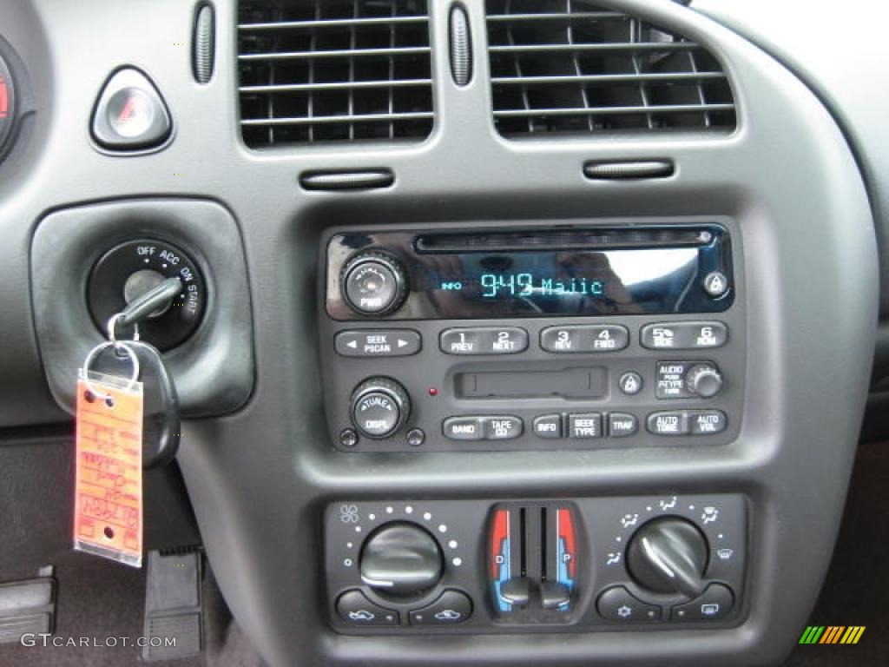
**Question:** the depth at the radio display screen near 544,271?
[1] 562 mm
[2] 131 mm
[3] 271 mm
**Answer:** [1] 562 mm

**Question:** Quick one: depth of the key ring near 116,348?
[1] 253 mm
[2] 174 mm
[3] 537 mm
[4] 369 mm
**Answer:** [3] 537 mm

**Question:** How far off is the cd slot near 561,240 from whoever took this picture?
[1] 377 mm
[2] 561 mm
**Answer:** [2] 561 mm

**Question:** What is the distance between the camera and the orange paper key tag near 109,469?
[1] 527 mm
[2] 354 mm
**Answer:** [1] 527 mm

